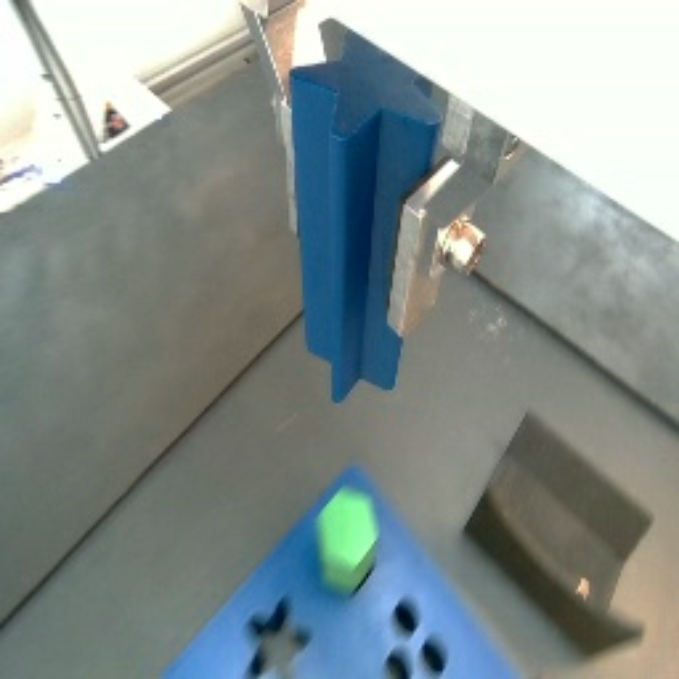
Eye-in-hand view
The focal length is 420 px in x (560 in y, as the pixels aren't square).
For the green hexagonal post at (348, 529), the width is 38 millimetres.
